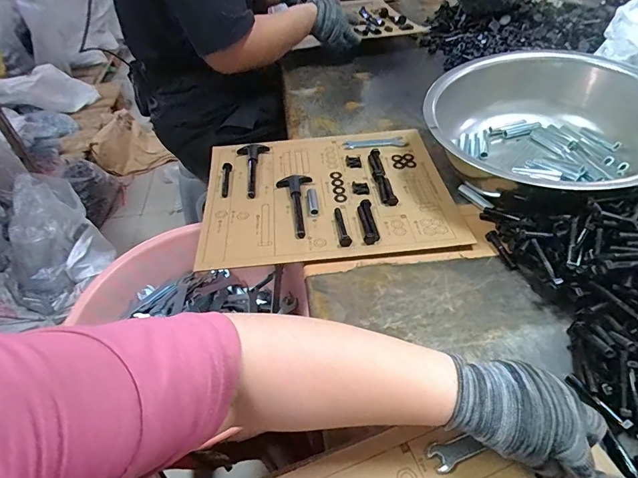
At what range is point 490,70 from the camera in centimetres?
63.5

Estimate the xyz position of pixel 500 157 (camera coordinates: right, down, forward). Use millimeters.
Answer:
(333, -149, 706)

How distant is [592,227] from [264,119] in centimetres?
73.4

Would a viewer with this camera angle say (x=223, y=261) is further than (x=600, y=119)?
No

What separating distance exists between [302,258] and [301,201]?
0.370ft

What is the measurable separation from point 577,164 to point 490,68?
0.208m

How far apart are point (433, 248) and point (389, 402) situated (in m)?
0.291

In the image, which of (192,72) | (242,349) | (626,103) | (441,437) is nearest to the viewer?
(242,349)

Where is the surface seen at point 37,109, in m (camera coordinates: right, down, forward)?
(-1.315, -0.603, 1.792)

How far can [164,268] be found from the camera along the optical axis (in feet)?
2.279

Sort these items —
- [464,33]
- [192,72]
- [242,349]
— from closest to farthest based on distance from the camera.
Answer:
1. [242,349]
2. [192,72]
3. [464,33]

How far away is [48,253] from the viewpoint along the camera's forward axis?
1267 millimetres

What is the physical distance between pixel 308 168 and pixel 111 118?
1814mm

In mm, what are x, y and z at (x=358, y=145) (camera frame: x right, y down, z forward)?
(73, -173, 708)

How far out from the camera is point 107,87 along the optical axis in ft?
7.372

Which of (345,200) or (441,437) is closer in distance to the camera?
(441,437)

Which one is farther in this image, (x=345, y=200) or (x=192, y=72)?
(x=192, y=72)

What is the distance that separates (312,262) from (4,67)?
7.125ft

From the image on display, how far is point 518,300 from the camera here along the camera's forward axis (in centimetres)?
46.4

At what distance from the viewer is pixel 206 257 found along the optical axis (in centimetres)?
52.5

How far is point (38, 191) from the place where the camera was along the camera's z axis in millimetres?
1211

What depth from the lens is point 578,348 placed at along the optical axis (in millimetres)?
414

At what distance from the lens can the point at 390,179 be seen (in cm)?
62.3
